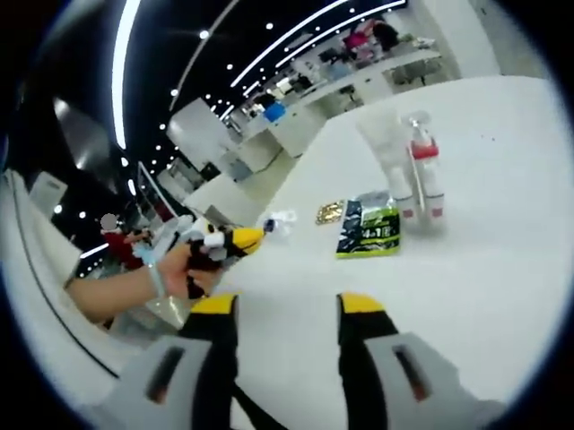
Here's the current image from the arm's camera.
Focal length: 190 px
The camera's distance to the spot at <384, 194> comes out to 342 millimeters.
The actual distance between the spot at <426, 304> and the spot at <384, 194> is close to 231 millimeters.
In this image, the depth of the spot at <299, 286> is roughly 329 millimeters.
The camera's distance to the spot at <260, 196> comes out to 2825 millimeters.
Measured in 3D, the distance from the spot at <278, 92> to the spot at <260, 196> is 3660 millimeters.
